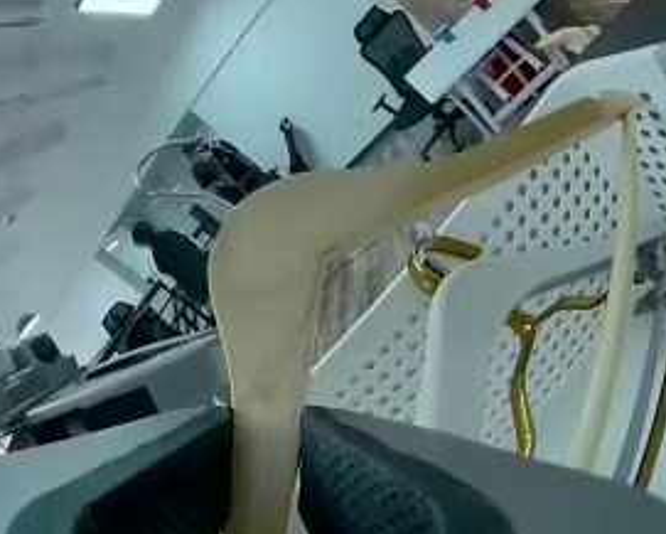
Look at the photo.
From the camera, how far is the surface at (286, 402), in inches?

~4.4 in

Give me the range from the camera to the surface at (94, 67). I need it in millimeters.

~3456 mm

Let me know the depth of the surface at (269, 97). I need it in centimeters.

~398.2 cm

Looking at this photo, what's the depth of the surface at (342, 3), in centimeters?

~339.9 cm

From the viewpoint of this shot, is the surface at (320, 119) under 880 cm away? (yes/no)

yes

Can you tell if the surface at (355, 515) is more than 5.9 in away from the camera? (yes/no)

no

